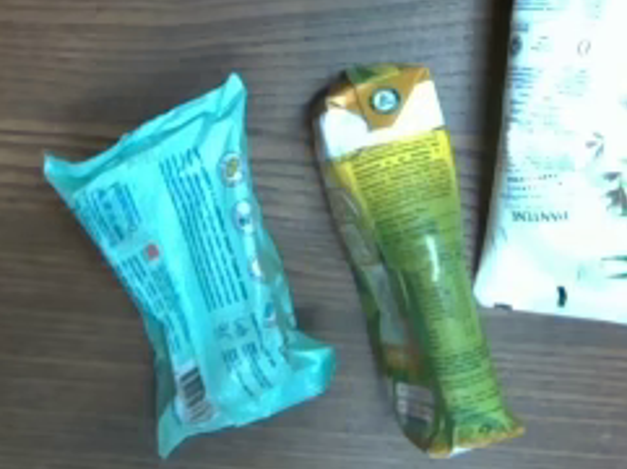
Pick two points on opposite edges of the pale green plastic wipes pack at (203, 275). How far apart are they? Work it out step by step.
True size ≈ 12.0 cm
Edges: (142, 126), (262, 418)
Size in the image = √((262 − 142)² + (418 − 126)²) = 316 px
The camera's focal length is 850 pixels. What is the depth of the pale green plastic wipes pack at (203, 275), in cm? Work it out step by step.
Depth = focal length × true size / size in the image = 850 × 12.0 / 316 = 32.3 cm
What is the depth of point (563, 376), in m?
0.34
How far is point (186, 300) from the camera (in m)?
0.32
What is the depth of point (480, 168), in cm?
34.5
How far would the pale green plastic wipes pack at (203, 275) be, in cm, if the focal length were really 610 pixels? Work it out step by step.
Depth = focal length × true size / size in the image = 610 × 12.0 / 316 = 23.2 cm
